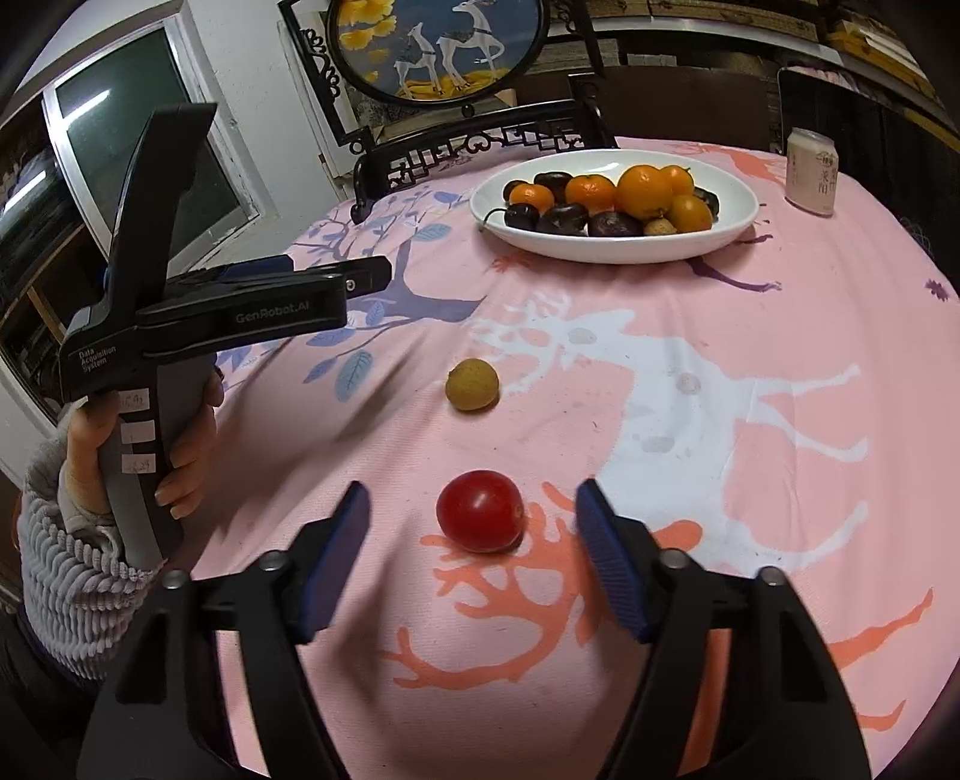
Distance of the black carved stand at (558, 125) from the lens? 418mm.
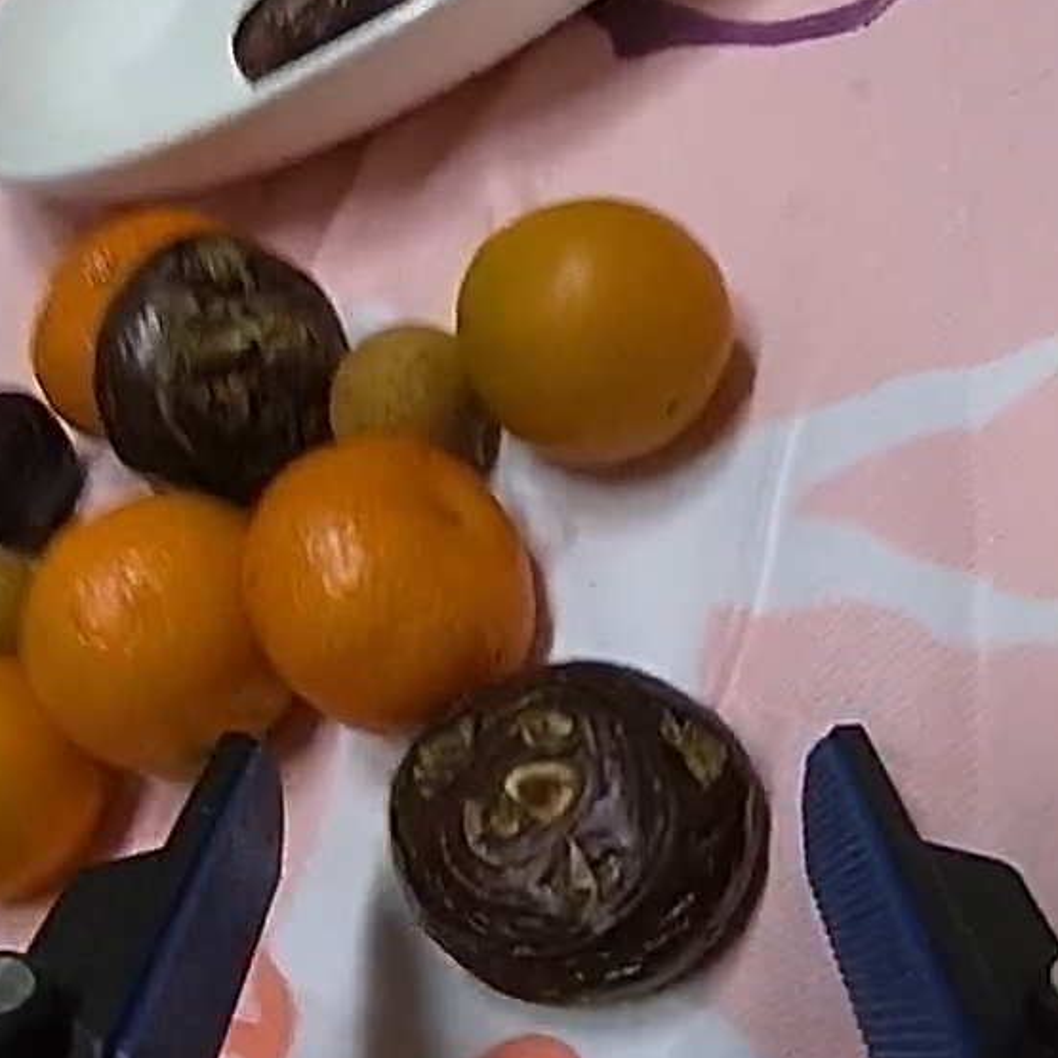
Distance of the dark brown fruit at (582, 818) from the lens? 116mm.
